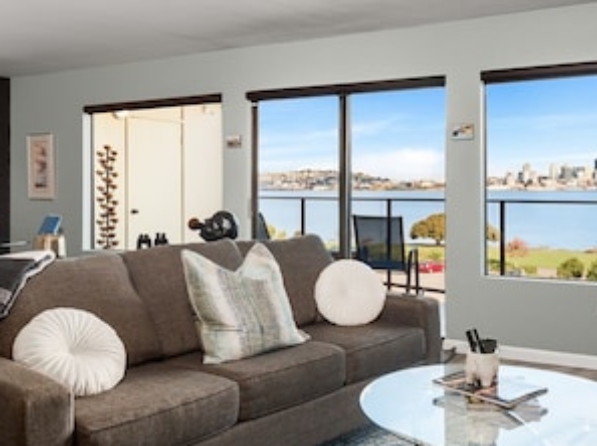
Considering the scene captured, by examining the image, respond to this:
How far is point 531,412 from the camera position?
99.7 inches

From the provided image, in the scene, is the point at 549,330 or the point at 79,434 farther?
the point at 549,330

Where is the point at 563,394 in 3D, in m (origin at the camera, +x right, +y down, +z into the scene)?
(1.00, 0.65, 2.72)

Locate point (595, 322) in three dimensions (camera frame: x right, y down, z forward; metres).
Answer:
(2.01, 0.67, 4.85)

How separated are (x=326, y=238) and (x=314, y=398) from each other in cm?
352

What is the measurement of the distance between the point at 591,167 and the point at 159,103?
412 cm

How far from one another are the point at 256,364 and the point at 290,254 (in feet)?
3.71

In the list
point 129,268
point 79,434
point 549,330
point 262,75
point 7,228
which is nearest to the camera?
point 79,434

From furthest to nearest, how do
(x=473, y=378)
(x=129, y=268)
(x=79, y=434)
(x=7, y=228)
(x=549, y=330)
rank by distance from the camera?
(x=7, y=228) > (x=549, y=330) > (x=129, y=268) > (x=473, y=378) > (x=79, y=434)

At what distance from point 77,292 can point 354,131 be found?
360 cm

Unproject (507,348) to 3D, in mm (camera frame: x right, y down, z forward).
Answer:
(1509, 904, 5212)

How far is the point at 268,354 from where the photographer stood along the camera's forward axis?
3.16 meters

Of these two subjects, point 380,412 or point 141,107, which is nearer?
point 380,412

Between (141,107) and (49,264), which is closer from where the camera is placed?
(49,264)

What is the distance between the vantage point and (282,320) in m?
3.29

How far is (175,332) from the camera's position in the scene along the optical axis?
3.22 m

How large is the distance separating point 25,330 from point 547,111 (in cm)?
456

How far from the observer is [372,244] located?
6.59 m

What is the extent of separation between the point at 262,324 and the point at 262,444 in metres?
0.55

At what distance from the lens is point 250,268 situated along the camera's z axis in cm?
354

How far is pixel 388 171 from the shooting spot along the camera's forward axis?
6.51 metres

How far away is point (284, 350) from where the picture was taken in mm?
3213

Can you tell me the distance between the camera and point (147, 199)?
9383 millimetres
